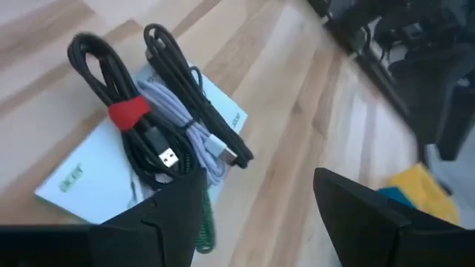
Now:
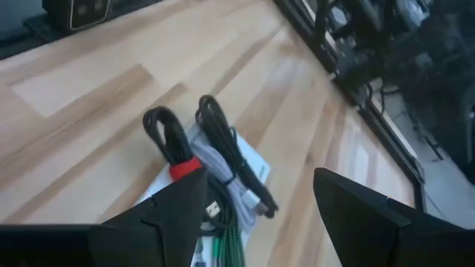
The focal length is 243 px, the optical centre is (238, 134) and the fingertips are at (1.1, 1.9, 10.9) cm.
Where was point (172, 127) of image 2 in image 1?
[107, 61]
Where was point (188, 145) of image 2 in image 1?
[130, 83]
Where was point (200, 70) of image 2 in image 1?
[157, 7]
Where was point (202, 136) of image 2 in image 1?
[156, 76]
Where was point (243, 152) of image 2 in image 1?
[208, 96]
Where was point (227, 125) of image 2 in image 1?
[186, 65]
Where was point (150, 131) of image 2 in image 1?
[75, 64]
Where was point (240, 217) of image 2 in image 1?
[203, 166]
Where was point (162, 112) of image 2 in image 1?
[90, 40]
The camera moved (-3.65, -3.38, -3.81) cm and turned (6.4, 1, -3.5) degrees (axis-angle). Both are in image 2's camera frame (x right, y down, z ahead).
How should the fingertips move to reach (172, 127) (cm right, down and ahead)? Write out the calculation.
Same point in image 1: (107, 61)
Lens distortion: small
With the camera's turn undone = (107, 61) rotated by (-6.4, -1, 3.5) degrees = (109, 81)
Shift in x = 109 - 172 = -63 px
Pixels from centre = 109 - 238 = -129 px
Depth = (focal length * move right - pixels from centre * move ahead) / shift = (243 * (-3.65) - (-129) * (-3.81)) / (-63) = (-886.95 - 491.49) / (-63) = -1378.44 / (-63) = 21.9 cm
Right of the camera = (x - centre x) * depth / focal length = (172 - 238) * 21.9 / 243 = -5.9 cm
Down from the camera = (y - centre y) * depth / focal length = (127 - 134) * 21.9 / 243 = -0.6 cm
Offset = (right, down, depth) - fingertips = (-5.9, -0.6, 21.9) - (1.1, 1.9, 10.9) = (-7.0, -2.5, 11.0) cm
Between the fingers? no
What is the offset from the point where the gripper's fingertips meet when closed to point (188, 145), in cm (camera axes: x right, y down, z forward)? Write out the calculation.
Same point in image 1: (130, 83)
Lens distortion: small
With the camera's turn undone = (130, 83) rotated by (-6.4, -1, 3.5) degrees = (129, 104)
Shift in x = 129 - 188 = -59 px
Pixels from centre = 129 - 238 = -109 px
Depth = (focal length * move right - pixels from centre * move ahead) / shift = (243 * (-3.65) - (-109) * (-3.81)) / (-59) = (-886.95 - 415.29) / (-59) = -1302.24 / (-59) = 22.1 cm
Right of the camera = (x - centre x) * depth / focal length = (188 - 238) * 22.1 / 243 = -4.5 cm
Down from the camera = (y - centre y) * depth / focal length = (145 - 134) * 22.1 / 243 = 1.0 cm
Offset = (right, down, depth) - fingertips = (-4.5, 1.0, 22.1) - (1.1, 1.9, 10.9) = (-5.6, -0.9, 11.2) cm
Between the fingers? no
